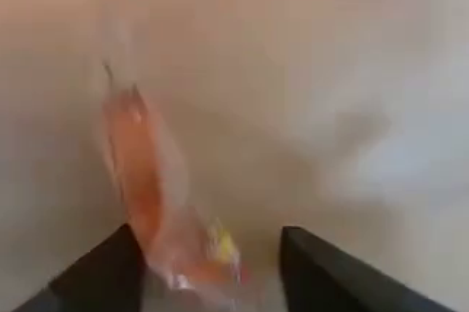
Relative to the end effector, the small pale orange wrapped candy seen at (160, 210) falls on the left.
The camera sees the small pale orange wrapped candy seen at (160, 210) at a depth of 10.4 centimeters.
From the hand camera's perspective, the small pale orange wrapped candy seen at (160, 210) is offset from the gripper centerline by 1.1 centimeters up.
